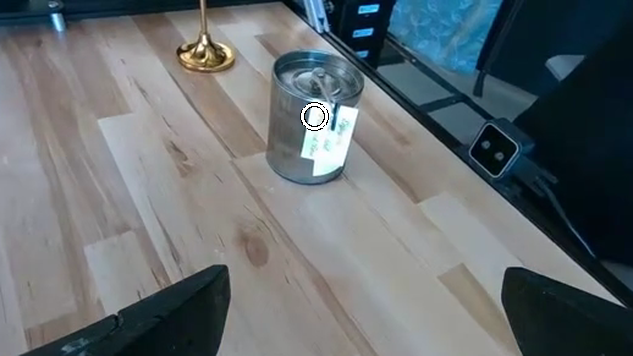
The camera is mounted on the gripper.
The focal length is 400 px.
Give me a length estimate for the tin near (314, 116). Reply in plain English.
I'd say 11.7 cm.
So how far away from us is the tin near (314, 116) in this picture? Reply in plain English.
Looks like 30.9 cm.
